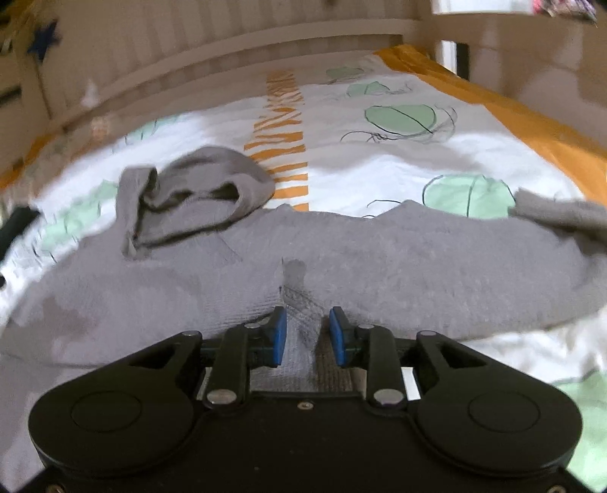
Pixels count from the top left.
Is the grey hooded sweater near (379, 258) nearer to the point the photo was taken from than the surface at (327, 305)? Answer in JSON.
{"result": false}
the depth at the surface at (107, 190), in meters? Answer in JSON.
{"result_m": 0.496}
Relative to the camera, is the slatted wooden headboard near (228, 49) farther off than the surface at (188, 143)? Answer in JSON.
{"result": true}
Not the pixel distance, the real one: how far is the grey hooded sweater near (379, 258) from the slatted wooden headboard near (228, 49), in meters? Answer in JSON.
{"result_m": 1.130}
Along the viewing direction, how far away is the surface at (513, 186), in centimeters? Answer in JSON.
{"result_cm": 25.8}
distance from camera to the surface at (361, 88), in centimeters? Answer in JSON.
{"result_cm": 64.1}
